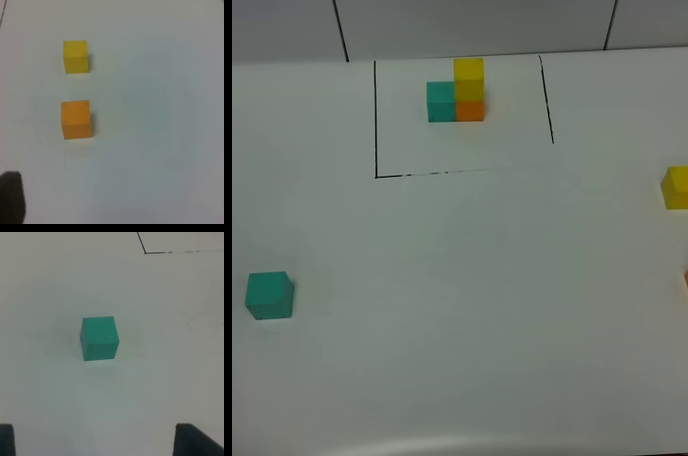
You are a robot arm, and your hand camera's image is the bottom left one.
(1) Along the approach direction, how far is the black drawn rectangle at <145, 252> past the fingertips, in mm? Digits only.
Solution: 429
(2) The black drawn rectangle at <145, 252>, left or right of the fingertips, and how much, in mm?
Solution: 114 right
